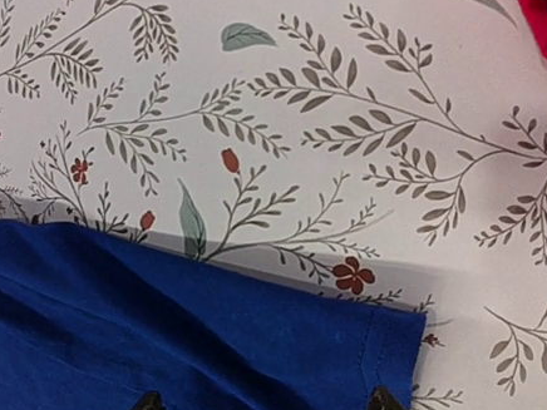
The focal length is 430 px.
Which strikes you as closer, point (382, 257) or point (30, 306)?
point (382, 257)

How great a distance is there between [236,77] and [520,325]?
14.0 centimetres

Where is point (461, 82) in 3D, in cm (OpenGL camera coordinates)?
(6.2, 4.0, -12.9)

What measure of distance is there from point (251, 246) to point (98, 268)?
7.8 centimetres

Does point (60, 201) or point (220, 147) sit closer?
point (220, 147)

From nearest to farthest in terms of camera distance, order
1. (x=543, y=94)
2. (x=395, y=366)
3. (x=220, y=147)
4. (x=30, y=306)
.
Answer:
(x=543, y=94) < (x=395, y=366) < (x=220, y=147) < (x=30, y=306)

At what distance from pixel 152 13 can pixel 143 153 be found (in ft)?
0.204

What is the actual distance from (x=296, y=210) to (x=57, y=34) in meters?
0.155

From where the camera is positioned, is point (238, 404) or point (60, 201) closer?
point (238, 404)

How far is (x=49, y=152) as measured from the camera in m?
0.203

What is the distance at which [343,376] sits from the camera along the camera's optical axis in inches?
6.00

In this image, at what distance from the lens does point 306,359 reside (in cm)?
15.6

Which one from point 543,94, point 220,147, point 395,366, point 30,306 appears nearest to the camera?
point 543,94

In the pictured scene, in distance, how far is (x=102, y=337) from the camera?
20.5cm

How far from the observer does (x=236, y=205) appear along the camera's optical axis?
16.7 cm

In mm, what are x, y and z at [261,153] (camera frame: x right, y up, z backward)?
(-4, 19, -159)

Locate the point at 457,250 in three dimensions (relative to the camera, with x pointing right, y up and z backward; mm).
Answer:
(63, -16, -138)

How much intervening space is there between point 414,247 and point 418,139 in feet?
0.122

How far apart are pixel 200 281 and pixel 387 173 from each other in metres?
0.086

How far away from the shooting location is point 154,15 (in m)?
0.168

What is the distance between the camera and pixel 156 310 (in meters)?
0.180

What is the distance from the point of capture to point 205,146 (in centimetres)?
16.8

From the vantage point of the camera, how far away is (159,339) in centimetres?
17.7
